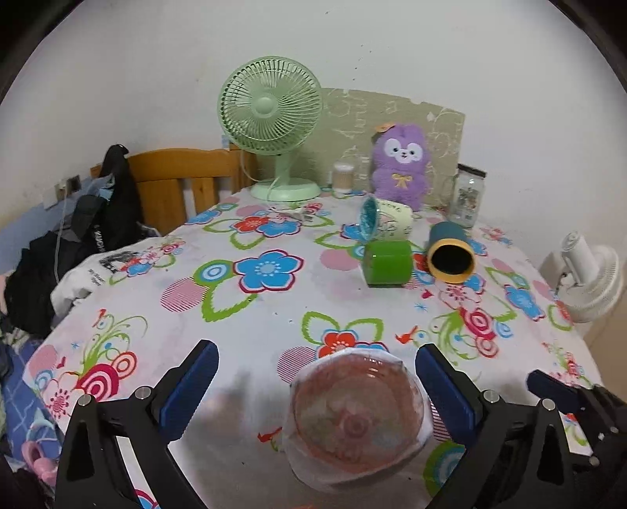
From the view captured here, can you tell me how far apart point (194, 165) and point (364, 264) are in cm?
66.6

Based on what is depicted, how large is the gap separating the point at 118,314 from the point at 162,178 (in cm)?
70.8

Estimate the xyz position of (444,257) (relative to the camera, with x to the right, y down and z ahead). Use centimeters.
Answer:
(19.4, -2.5, 32.5)

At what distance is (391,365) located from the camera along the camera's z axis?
100 mm

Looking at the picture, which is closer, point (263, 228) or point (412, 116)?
point (263, 228)

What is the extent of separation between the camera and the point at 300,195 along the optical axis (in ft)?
1.74

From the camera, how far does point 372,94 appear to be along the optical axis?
0.48 metres

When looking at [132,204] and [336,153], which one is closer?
[336,153]

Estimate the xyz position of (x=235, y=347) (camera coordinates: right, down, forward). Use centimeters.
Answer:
(-6.8, 6.3, 19.0)

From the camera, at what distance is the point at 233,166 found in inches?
24.47

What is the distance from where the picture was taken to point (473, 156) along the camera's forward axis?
492 millimetres

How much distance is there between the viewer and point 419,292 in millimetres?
266

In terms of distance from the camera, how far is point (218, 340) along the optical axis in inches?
7.68

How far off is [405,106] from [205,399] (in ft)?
2.26

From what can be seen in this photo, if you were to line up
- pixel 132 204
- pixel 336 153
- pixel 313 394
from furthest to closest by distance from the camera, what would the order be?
pixel 132 204 > pixel 336 153 > pixel 313 394

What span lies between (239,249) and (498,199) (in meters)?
0.69

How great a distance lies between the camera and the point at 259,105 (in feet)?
1.19

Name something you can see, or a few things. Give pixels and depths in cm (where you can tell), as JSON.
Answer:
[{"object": "flowered tablecloth", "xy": [266, 313], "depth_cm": 22.8}, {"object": "clear plastic cup", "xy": [359, 421]}, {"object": "wooden headboard", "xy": [180, 176], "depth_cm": 67.5}]
